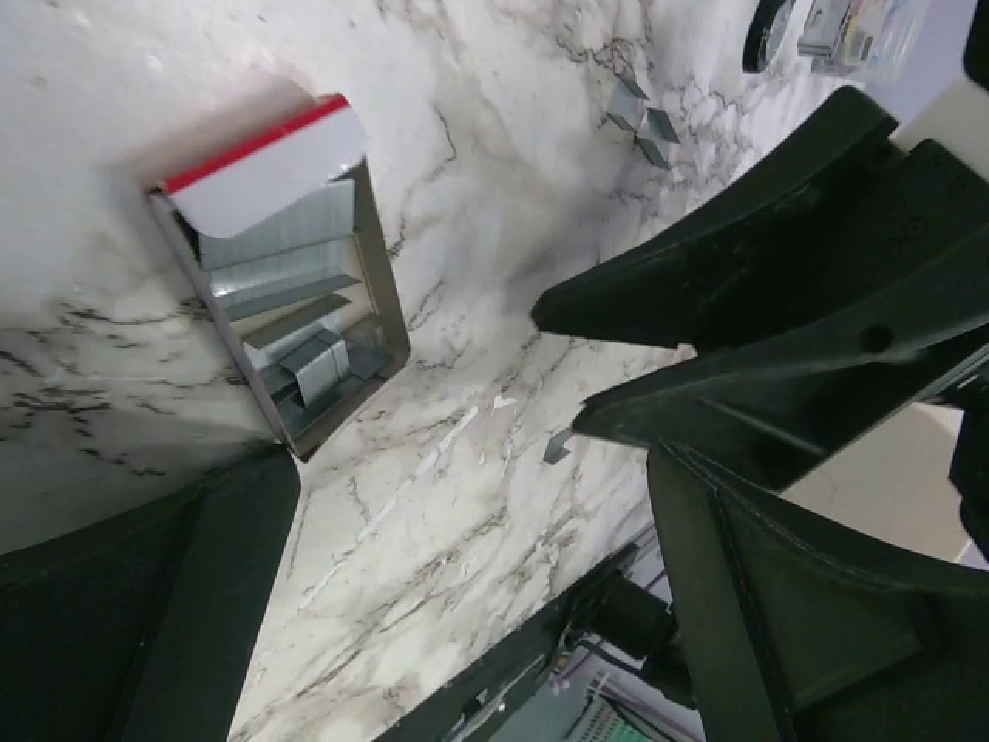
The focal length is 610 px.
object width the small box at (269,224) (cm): 4.1
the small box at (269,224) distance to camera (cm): 11.2
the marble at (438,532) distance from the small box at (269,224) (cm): 16.2
